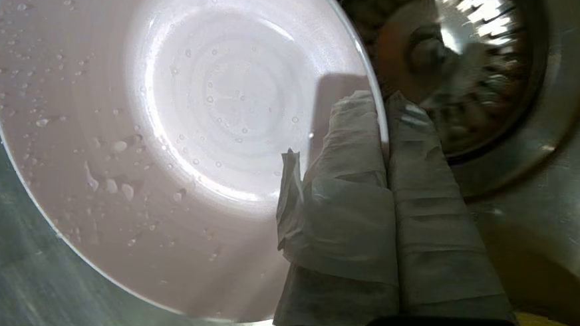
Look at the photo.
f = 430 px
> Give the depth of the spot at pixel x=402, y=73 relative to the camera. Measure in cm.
16.3
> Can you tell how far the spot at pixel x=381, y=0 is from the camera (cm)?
15.6
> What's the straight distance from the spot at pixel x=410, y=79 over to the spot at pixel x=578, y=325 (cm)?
13.2
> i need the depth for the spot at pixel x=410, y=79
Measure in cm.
16.4
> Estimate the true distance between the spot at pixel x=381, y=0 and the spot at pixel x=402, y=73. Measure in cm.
2.9
